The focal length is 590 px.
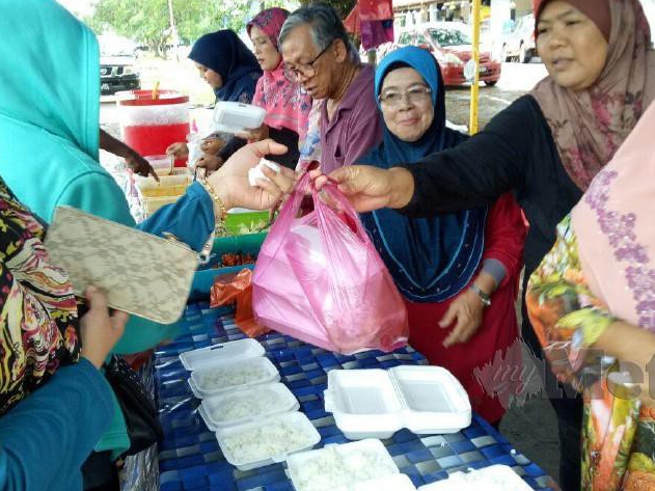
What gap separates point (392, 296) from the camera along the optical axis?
5.25ft

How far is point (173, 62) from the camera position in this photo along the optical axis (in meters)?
24.1

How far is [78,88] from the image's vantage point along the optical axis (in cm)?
122

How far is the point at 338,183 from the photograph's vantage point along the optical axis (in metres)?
1.59

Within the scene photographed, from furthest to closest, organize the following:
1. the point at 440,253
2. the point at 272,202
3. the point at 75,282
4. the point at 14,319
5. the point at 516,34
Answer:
the point at 516,34
the point at 440,253
the point at 272,202
the point at 75,282
the point at 14,319

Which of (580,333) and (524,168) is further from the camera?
(524,168)

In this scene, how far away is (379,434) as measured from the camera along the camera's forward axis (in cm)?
125

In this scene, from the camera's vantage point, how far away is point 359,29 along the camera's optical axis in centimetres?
571

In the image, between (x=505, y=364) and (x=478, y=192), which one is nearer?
(x=478, y=192)

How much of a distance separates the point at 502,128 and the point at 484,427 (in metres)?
0.84

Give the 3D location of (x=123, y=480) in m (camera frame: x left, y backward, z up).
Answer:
(0.52, -1.51, -0.59)

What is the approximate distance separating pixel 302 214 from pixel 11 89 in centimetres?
91

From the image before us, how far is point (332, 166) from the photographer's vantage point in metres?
2.60

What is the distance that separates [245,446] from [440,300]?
38.0 inches

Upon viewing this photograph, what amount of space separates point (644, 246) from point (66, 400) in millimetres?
1014

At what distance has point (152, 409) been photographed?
3.91ft

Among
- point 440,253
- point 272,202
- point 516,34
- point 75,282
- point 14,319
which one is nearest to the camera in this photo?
point 14,319

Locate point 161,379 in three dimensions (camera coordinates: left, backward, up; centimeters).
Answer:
(42, -152, -34)

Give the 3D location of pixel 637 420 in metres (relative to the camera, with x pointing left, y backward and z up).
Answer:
(-0.61, -1.19, -0.35)

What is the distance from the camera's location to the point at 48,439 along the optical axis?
78 cm

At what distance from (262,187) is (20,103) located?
59 cm

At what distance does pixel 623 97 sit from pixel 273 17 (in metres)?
2.79
